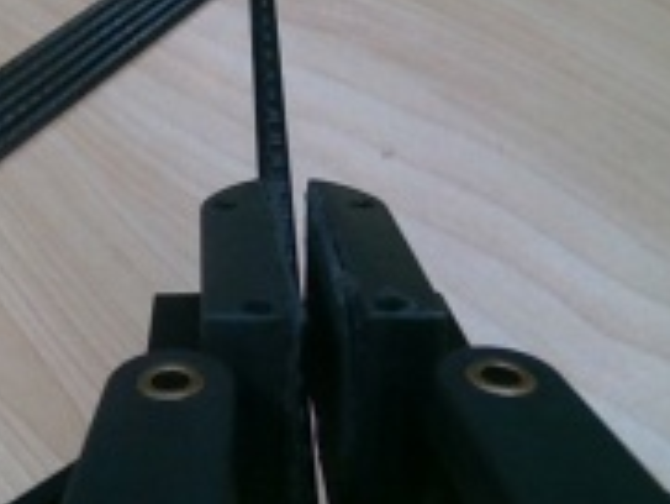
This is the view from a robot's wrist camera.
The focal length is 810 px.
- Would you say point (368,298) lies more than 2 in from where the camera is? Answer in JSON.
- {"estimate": true}
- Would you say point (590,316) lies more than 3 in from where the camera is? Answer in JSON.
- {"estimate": true}
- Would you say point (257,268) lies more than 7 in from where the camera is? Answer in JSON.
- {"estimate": false}
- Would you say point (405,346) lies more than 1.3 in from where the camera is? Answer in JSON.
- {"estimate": true}
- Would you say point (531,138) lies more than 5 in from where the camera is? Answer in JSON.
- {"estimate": true}
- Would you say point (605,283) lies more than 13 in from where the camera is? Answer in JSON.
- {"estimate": false}
